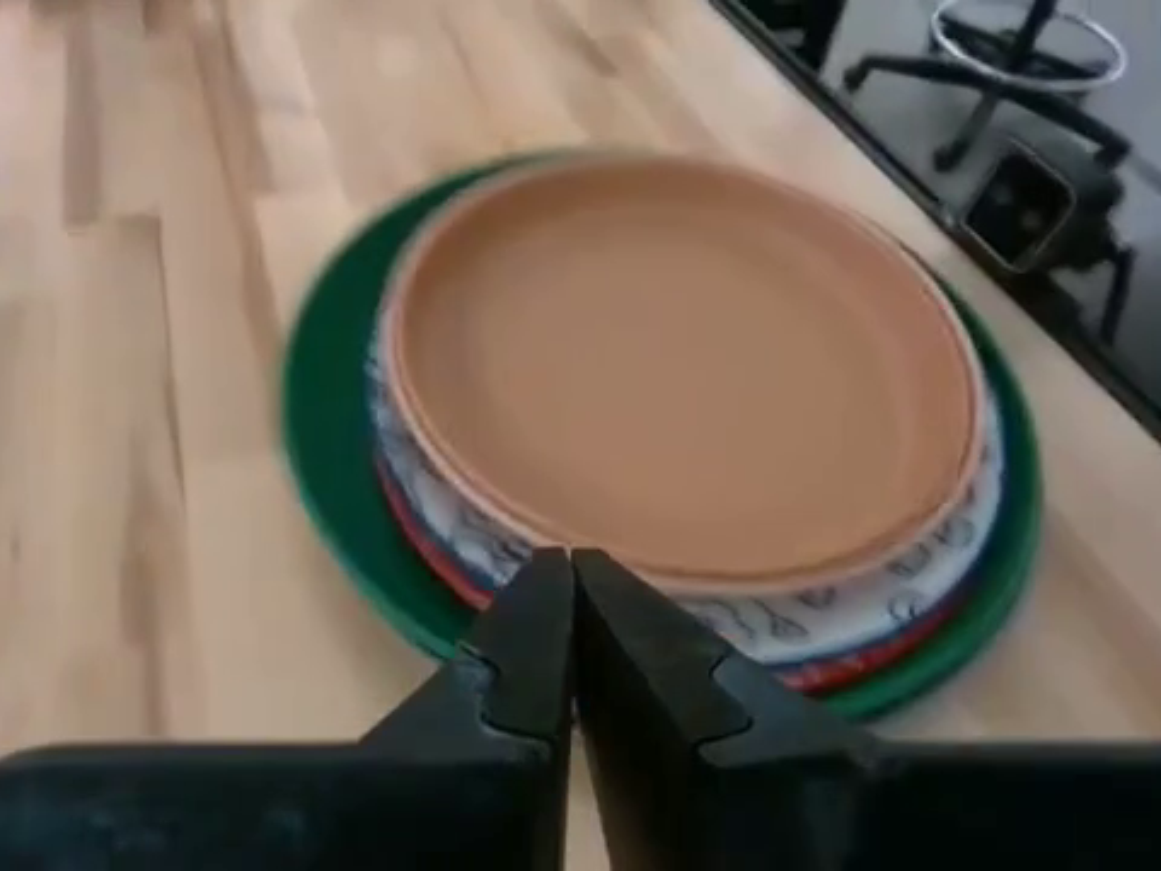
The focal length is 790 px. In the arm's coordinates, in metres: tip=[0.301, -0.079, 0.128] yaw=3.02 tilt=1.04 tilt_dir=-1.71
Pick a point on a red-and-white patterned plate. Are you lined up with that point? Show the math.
Red-and-white patterned plate: at (850, 664)
Where the gripper would land if it went straight down: (523, 831)
Offset right in the image ≈ 0.086 m
Offset up in the image ≈ 0.033 m
Image right, in the arm's axes = (cos(yaw), sin(yaw)) = (cos(3.02), sin(3.02)) = (-0.993, 0.121)
Image up, in the arm's axes = (-sin(yaw), cos(yaw)) = (-0.121, -0.993)
Move = offset right × image right + offset up × image up = 0.086 × (-0.993, 0.121) + 0.033 × (-0.121, -0.993) = (-0.089, -0.022) m
Target = tip + move = (0.301, -0.079) + (-0.089, -0.022) = (0.212, -0.101) m
Distance to move = √((-0.089)² + (-0.022)²) = 0.092 m
Lined up (within 0.02 m)? 0.092 ≥ 0.02, so no
